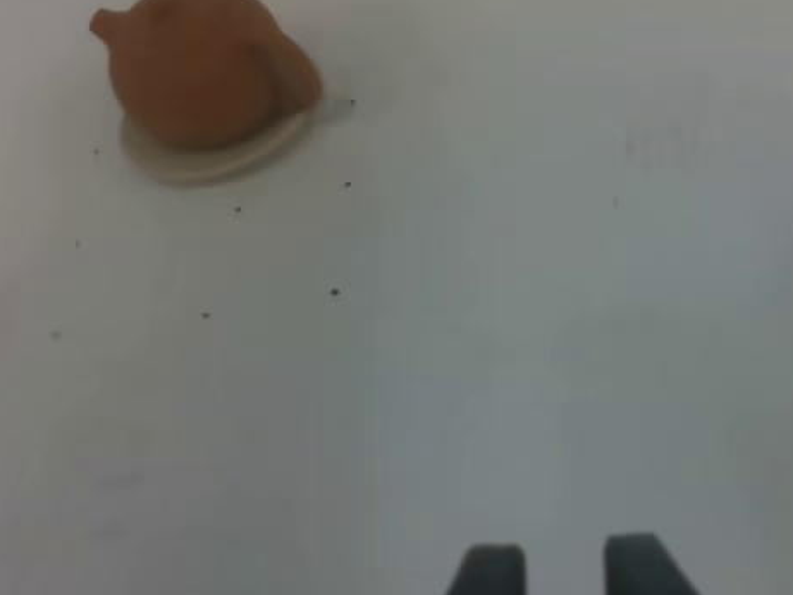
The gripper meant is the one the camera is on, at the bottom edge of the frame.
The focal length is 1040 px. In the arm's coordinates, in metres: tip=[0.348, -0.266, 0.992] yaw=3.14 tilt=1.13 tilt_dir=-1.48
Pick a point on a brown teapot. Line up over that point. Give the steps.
Brown teapot: pixel (198, 62)
Spot straight below the gripper: below the image
Gap right in the image ≈ -0.175 m
Gap up in the image ≈ 0.372 m
Image right, in the arm's axes = (cos(yaw), sin(yaw)) = (cos(3.14), sin(3.14)) = (-1.000, 0.002)
Image up, in the arm's axes = (-sin(yaw), cos(yaw)) = (-0.002, -1.000)
Move = gap right × image right + gap up × image up = -0.175 × (-1.000, 0.002) + 0.372 × (-0.002, -1.000) = (0.174, -0.372) m
Target = tip + move = (0.348, -0.266) + (0.174, -0.372) = (0.522, -0.638) m
Distance to move = √(0.174² + (-0.372)²) = 0.411 m
Lined up already (within 0.02 m)? 0.411 ≥ 0.02, so no
